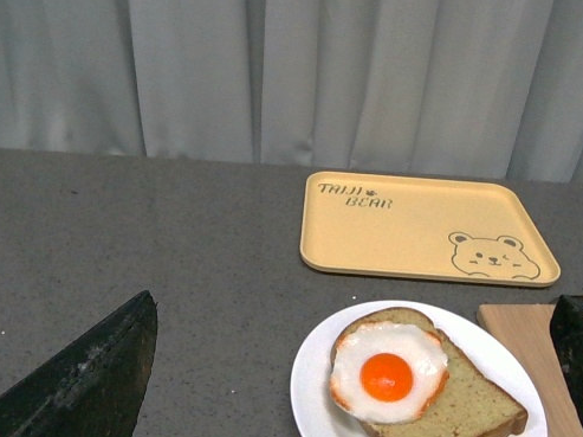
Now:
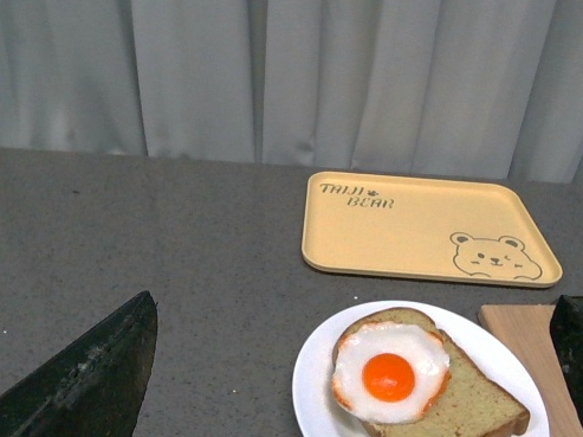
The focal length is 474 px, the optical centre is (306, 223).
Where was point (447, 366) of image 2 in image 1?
[445, 366]
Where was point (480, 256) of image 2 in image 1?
[479, 255]
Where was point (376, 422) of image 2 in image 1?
[374, 422]
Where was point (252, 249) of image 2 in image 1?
[250, 249]
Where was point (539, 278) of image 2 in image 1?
[538, 278]
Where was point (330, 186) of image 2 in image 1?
[328, 186]
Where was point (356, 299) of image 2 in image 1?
[354, 298]
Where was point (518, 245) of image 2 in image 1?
[516, 245]
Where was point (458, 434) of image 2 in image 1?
[456, 433]
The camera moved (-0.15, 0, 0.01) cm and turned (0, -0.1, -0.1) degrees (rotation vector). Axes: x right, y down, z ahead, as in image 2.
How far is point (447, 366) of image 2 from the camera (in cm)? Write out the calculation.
Match in image 1: (445, 366)
Lens distortion: small
Corrected for the turn = (445, 366) rotated by (0, 0.1, 0.1) degrees = (446, 366)
Disparity in x = 446 − 447 = -1 px, too small to triangulate
Estimated depth ≈ 36.2 cm
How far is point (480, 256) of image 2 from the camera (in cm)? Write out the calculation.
Match in image 1: (479, 255)
Lens distortion: small
Corrected for the turn = (479, 255) rotated by (0, 0.1, 0.1) degrees = (480, 255)
Disparity in y = 255 − 256 = -1 px, too small to triangulate
Estimated depth ≈ 58.6 cm
